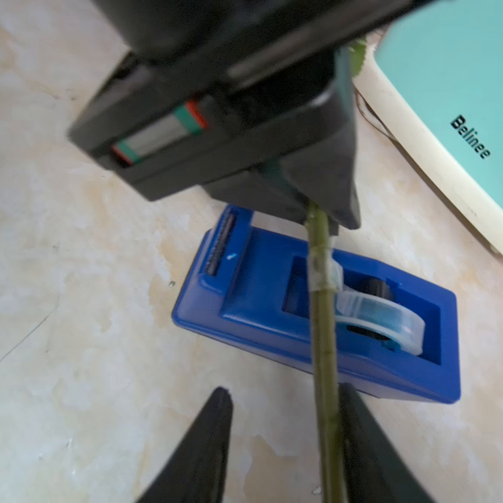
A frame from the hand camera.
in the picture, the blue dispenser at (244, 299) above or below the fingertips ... above
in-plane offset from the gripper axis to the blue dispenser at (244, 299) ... left: 1.9 centimeters, up: 0.6 centimeters
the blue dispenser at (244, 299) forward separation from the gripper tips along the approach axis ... 4.5 centimeters
